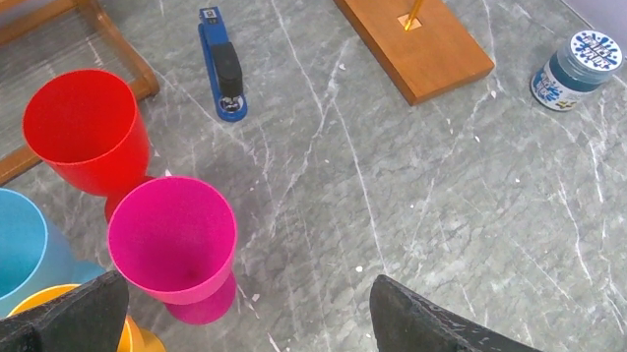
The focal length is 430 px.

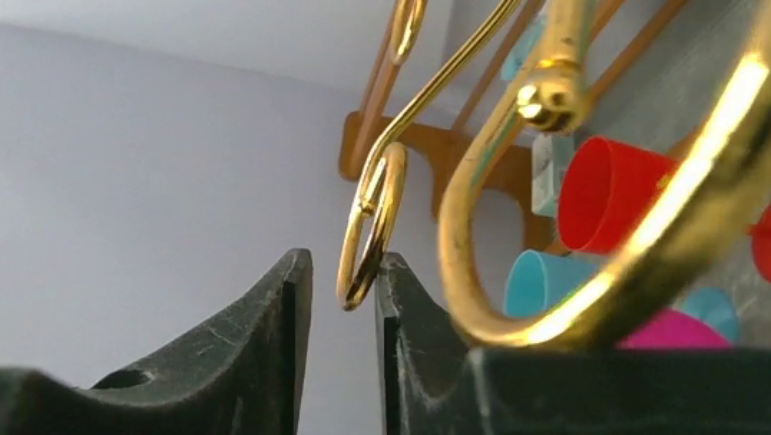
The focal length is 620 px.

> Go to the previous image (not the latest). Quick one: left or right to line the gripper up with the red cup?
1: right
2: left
2
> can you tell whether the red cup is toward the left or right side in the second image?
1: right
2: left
1
